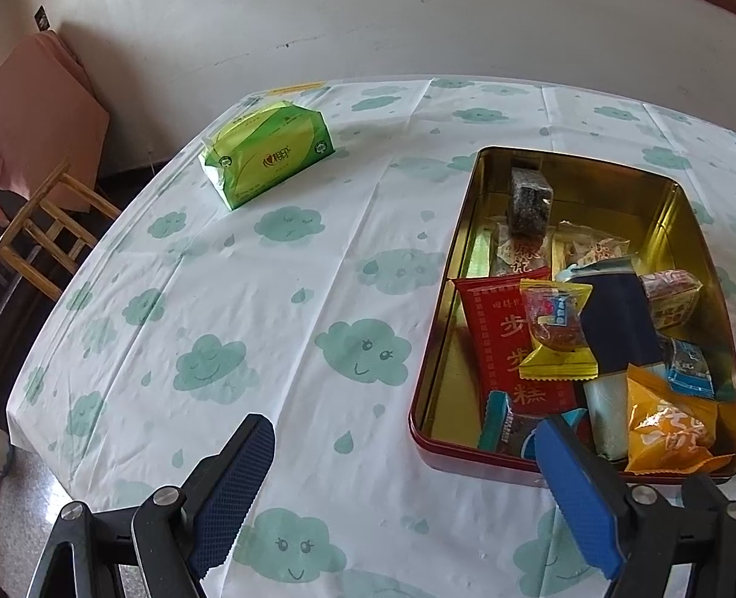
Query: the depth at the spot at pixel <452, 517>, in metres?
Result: 0.163 metres, roughly.
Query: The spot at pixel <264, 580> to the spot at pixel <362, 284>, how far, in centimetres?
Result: Just about 20.9 centimetres.
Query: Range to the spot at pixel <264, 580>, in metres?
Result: Maybe 0.157 metres.
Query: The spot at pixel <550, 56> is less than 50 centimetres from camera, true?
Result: no
